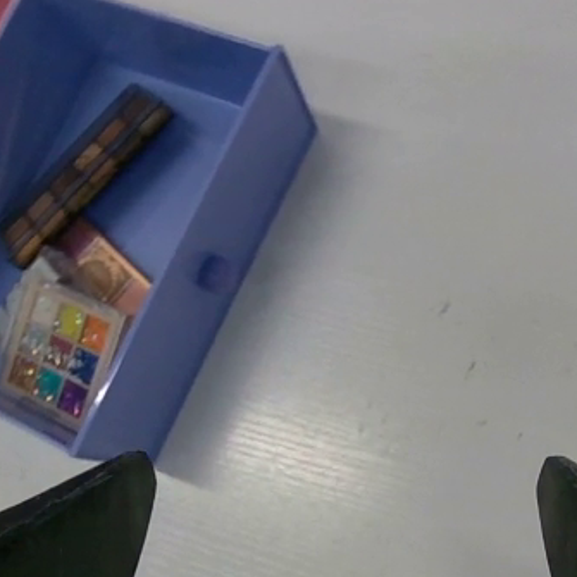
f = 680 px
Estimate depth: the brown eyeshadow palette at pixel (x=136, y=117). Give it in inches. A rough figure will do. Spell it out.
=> sixteen inches
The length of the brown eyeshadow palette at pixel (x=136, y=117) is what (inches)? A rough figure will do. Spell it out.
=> five inches
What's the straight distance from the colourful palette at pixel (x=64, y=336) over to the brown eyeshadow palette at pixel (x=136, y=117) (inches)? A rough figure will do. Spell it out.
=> five inches
